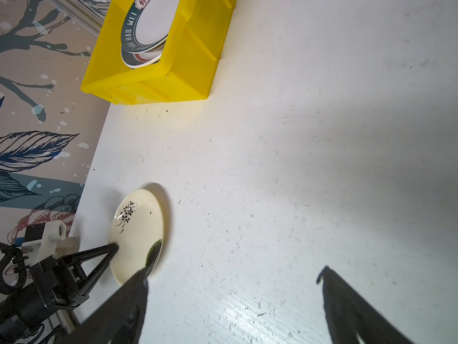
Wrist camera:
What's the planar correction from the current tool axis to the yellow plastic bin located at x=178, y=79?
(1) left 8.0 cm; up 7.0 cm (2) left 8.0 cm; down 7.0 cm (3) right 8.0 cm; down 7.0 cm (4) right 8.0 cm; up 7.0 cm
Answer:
(1)
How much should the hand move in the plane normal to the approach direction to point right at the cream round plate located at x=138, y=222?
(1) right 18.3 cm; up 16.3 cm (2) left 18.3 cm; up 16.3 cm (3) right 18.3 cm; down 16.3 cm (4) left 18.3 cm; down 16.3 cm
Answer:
(4)
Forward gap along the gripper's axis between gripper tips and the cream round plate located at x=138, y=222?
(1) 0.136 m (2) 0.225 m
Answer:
(2)
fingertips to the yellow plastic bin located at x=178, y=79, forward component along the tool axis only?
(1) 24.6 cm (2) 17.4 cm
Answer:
(1)
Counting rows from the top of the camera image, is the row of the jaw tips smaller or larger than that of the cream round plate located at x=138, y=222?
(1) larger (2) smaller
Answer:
(1)
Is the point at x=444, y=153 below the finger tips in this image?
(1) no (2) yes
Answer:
(1)
